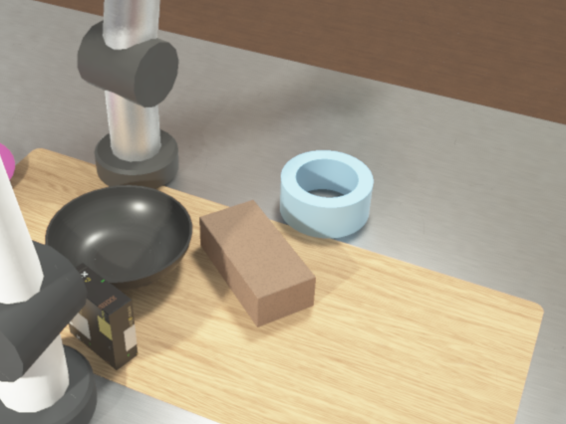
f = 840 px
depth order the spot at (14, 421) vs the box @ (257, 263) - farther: The box @ (257, 263)
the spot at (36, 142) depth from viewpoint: 112 cm
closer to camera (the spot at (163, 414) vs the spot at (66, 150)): The spot at (163, 414)
